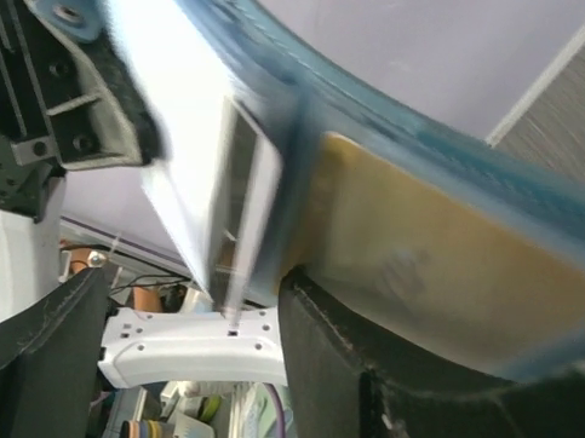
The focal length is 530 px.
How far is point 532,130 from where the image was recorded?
0.554 meters

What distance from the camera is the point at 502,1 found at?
1.978 feet

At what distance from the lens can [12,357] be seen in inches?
2.96

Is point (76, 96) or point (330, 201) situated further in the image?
point (76, 96)

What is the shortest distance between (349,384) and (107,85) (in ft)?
0.357

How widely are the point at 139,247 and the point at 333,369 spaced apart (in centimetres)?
73.3

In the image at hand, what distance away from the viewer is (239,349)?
43.8 cm

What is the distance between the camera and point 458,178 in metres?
0.091

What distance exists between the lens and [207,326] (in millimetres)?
459

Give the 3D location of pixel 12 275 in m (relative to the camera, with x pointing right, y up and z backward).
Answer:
(-0.212, -0.043, -0.369)

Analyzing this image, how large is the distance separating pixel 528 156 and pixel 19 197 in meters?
0.460

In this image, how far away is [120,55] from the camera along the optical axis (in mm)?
144

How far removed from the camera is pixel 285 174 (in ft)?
0.336

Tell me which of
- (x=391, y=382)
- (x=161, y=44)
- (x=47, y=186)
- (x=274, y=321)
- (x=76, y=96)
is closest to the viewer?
(x=391, y=382)

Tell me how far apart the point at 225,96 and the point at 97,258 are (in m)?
0.705

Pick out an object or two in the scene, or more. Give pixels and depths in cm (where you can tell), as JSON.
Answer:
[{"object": "holder", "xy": [480, 178]}, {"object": "pale credit card", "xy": [177, 148], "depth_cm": 12.7}]

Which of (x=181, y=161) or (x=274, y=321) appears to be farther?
(x=274, y=321)

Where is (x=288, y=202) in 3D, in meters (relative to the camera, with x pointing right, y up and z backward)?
(-0.001, 0.003, -0.110)
